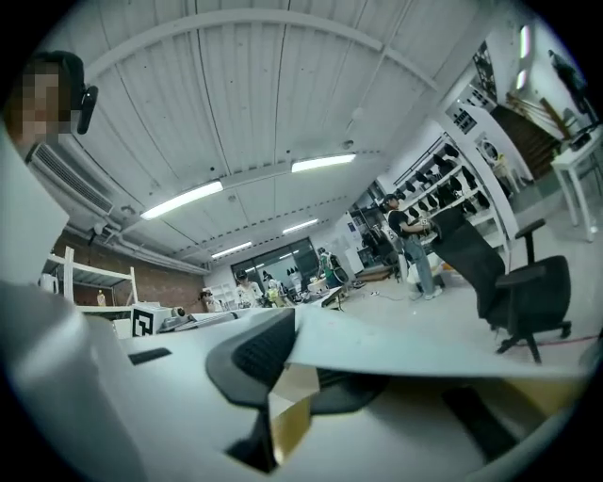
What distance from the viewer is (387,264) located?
3.216m

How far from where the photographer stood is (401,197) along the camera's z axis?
2.393m

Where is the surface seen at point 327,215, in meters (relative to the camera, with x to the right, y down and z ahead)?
(0.988, -0.909, 5.299)

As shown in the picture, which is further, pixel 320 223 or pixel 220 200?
pixel 320 223

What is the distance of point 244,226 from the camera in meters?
3.678

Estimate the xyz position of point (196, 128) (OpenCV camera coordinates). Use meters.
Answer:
(-1.154, -1.214, 1.097)

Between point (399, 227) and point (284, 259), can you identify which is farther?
point (284, 259)

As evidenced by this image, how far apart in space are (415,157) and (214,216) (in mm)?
8553

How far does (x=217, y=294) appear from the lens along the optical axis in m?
4.069

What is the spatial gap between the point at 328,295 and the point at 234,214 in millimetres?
2564

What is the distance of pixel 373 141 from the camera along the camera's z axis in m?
2.430

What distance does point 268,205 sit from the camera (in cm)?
326.8

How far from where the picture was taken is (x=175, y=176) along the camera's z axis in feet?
4.811

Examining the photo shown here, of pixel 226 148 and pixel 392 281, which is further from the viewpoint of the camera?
pixel 392 281

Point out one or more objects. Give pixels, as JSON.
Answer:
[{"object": "tablecloth", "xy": [424, 348]}]

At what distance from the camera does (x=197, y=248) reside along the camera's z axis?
3338 mm

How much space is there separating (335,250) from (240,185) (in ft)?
12.961

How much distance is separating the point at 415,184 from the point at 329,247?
3.479 m
